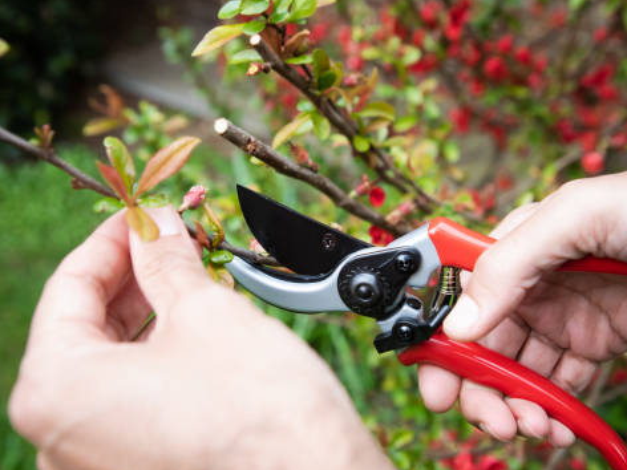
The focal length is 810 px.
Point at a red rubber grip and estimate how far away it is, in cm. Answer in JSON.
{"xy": [476, 244], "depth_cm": 33.7}
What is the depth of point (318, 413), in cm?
28.1
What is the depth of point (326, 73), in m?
0.337
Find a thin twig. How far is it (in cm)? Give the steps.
Position in the image: (344, 126)
Edge pixels: (251, 36), (432, 211)
Size in pixels = sqrt((432 - 251)^2 + (211 - 36)^2) = 252 px
Actual size: about 11.5 cm
Depth = focal length * actual size / size in pixels = 810 * 11.5 / 252 = 37.0 cm
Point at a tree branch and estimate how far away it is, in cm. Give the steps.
Position in the image: (303, 175)
Edge pixels: (214, 122), (404, 233)
Size in pixels = sqrt((404 - 214)^2 + (233 - 122)^2) = 220 px
Actual size: about 9.1 cm
Depth = focal length * actual size / size in pixels = 810 * 9.1 / 220 = 33.5 cm
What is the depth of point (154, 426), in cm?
27.3
